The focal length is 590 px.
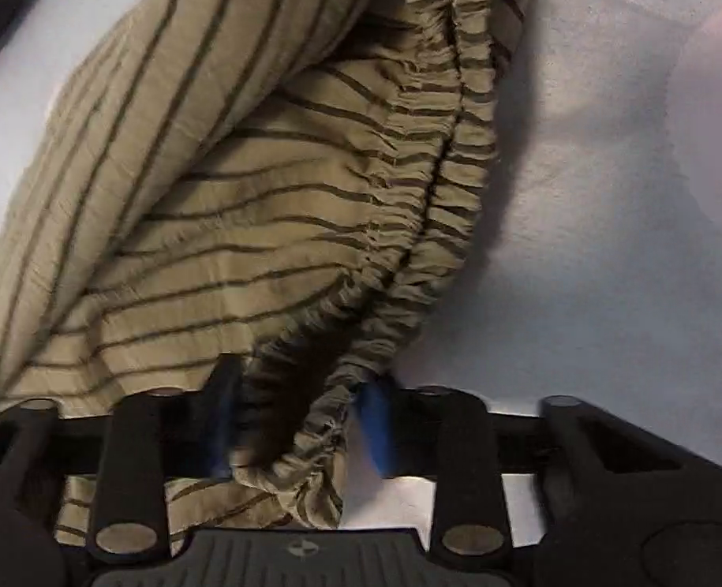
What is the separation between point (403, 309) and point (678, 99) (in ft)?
0.230

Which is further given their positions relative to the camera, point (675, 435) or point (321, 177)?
point (321, 177)

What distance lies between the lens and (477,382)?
0.123 meters

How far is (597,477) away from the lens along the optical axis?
2.84 inches

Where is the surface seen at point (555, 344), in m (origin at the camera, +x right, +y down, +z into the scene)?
(0.039, 0.011, 0.114)

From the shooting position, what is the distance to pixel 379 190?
0.123m

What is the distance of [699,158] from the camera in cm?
9.8

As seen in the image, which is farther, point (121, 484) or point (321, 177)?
point (321, 177)

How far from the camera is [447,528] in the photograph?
0.066 meters

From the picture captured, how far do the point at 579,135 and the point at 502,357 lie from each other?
0.048 meters

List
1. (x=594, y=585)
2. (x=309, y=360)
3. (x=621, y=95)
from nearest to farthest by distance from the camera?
(x=594, y=585) → (x=621, y=95) → (x=309, y=360)

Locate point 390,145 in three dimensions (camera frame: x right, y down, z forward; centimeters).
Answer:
(0.7, -3.1, 12.1)

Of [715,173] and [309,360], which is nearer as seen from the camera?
[715,173]

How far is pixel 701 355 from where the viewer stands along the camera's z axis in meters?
0.099

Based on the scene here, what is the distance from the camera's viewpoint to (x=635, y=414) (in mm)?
106

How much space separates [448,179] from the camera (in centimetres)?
11.5

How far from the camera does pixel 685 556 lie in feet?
0.184

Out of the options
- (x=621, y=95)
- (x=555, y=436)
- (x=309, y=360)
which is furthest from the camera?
(x=309, y=360)

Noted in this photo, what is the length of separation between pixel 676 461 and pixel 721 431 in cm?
3.4

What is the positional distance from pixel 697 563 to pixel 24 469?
0.280 ft

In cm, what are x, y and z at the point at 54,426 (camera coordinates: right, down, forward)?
(-4.7, 2.2, 8.2)

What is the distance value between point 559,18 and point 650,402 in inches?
3.14

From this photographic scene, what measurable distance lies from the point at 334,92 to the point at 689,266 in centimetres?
8.4
